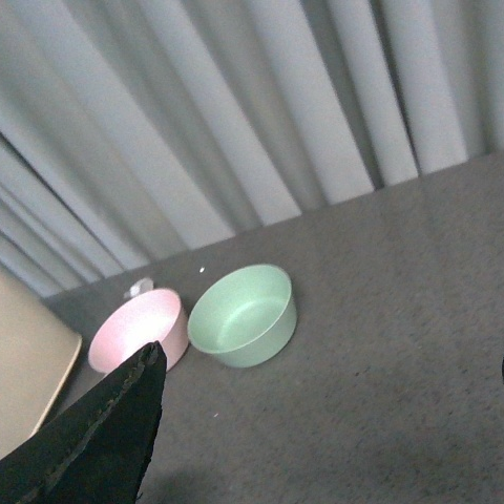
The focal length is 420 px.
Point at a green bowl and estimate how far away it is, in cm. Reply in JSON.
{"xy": [244, 319], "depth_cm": 47.9}
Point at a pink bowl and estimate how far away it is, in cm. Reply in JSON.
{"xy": [153, 317], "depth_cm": 52.2}
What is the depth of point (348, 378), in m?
0.370
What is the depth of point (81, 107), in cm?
53.8
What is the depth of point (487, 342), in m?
0.343
